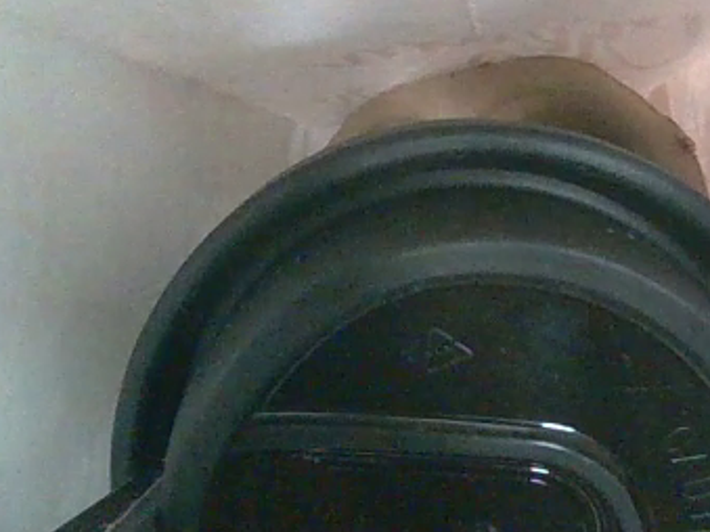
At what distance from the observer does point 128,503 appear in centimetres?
8.9

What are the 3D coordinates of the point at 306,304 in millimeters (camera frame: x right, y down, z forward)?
(-5, 4, 84)

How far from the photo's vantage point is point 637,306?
8.0 centimetres

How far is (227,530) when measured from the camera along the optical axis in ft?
0.301

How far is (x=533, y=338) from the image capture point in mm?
84

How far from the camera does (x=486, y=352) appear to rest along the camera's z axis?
8.5cm

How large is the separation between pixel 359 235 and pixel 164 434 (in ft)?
0.123

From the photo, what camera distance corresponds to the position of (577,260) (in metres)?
0.080

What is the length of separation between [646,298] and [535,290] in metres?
0.011

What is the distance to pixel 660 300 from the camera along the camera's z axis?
0.262 ft

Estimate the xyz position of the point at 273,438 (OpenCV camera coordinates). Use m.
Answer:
(-0.008, 0.018, 0.088)

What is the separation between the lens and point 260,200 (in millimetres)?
96

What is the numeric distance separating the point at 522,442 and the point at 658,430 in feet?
0.048

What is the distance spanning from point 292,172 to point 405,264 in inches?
0.84

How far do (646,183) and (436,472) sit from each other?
40 millimetres

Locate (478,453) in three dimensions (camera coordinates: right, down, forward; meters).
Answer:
(0.013, 0.020, 0.087)

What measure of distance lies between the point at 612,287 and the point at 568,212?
0.011 metres

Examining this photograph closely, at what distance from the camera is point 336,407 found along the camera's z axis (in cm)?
8.8
